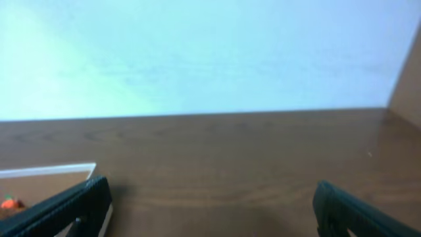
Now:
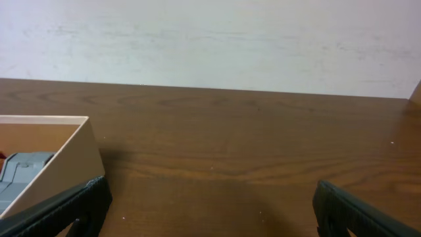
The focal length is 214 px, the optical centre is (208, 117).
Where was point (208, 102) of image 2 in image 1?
[201, 128]
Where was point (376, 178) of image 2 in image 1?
[357, 191]
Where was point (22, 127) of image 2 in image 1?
[38, 177]
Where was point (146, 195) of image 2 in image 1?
[151, 227]
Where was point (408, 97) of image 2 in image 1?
[386, 106]
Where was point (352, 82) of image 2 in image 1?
[333, 97]
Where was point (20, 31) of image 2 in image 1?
[23, 78]
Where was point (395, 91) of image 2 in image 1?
[373, 101]
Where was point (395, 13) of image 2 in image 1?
[361, 35]
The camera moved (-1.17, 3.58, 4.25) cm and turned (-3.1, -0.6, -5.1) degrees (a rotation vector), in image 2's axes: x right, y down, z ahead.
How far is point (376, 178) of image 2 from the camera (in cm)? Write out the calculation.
Match in image 1: (357, 191)
Lens distortion: small
Without the rotation = (357, 191) rotated by (3.1, 0.6, 5.1) degrees = (351, 192)
Shift in x = 351 - 376 = -25 px
Pixels from centre = 351 - 208 = 143 px
Depth = (focal length * move right - pixels from centre * move ahead) / shift = (214 * (-1.17) - 143 * 4.25) / (-25) = (-250.38 - 607.75) / (-25) = -858.13 / (-25) = 34.3 cm
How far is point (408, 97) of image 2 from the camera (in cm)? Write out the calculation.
Match in image 1: (386, 106)
Lens distortion: small
Without the rotation = (386, 106) rotated by (3.1, 0.6, 5.1) degrees = (391, 110)
Shift in x = 391 - 408 = -17 px
Pixels from centre = 391 - 208 = 183 px
Depth = (focal length * move right - pixels from centre * move ahead) / shift = (214 * (-1.17) - 183 * 4.25) / (-17) = (-250.38 - 777.75) / (-17) = -1028.13 / (-17) = 60.5 cm
